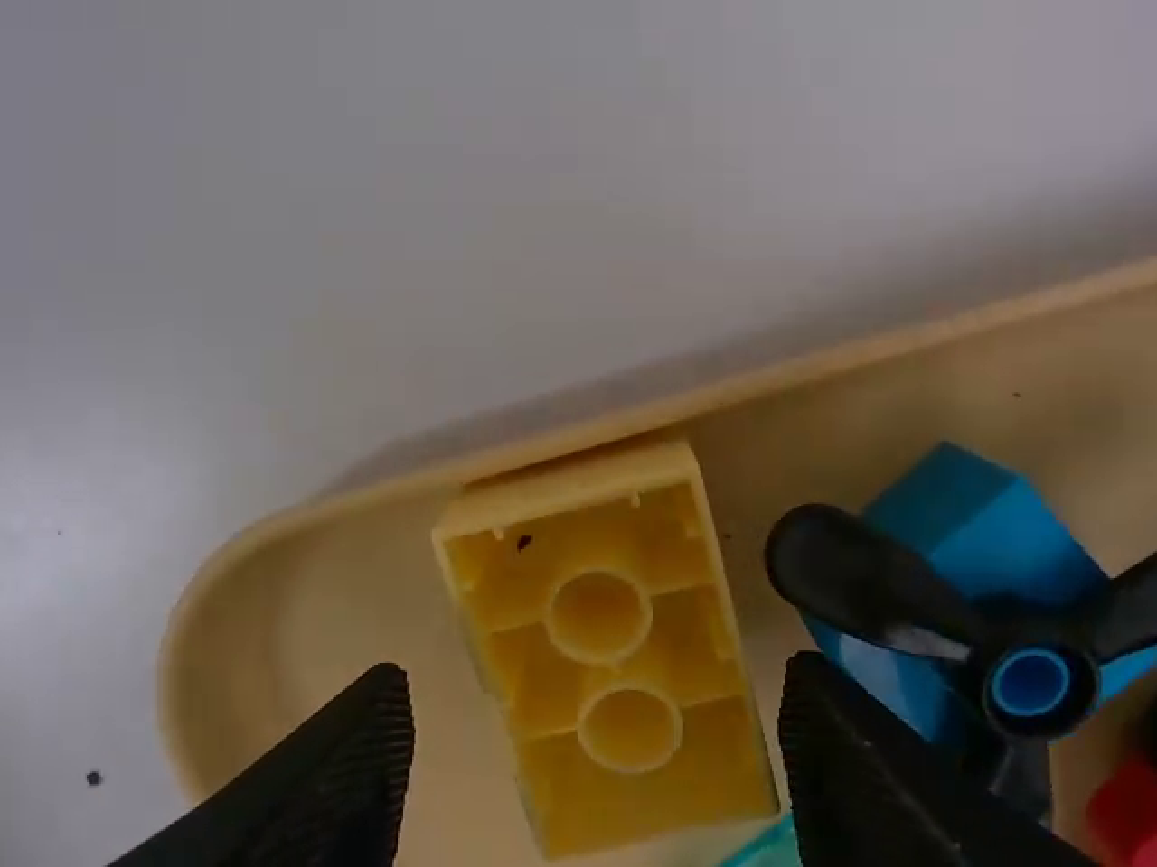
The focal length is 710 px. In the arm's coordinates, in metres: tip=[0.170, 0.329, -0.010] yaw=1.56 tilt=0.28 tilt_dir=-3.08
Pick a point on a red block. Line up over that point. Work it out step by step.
Red block: at (1128, 810)
Where the gripper would land: (597, 696)
Offset right in the picture ≈ 0.082 m
Offset up in the picture ≈ -0.024 m
Picture right, in the arm's axes = (cos(yaw), sin(yaw)) = (cos(1.56), sin(1.56)) = (0.011, 1.000)
Picture up, in the arm's axes = (-sin(yaw), cos(yaw)) = (-1.000, 0.011)
Move = offset right × picture right + offset up × picture up = 0.082 × (0.011, 1.000) + (-0.024) × (-1.000, 0.011) = (0.025, 0.082) m
Target = tip + move = (0.170, 0.329) + (0.025, 0.082) = (0.195, 0.411) m
Length of the move = √(0.025² + 0.082²) = 0.086 m
Already lined up (within 0.02 m)? 0.086 ≥ 0.02, so no
